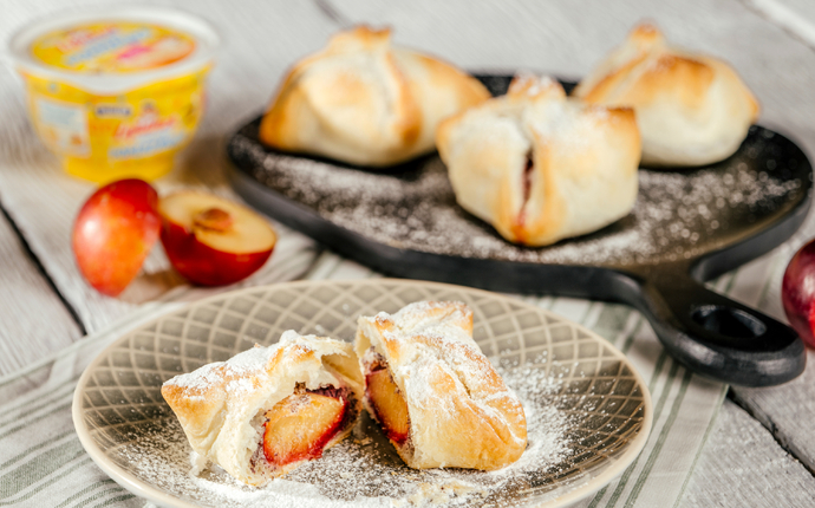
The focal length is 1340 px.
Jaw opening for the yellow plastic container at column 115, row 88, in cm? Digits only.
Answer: 8.1
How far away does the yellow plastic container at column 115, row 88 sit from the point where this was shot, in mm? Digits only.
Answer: 591
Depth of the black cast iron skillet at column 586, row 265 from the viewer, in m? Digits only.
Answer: 0.546
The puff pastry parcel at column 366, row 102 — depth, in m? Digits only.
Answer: 0.620
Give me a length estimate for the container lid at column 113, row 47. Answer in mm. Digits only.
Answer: 96
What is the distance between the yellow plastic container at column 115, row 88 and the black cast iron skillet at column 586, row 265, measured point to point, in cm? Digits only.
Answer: 22.2
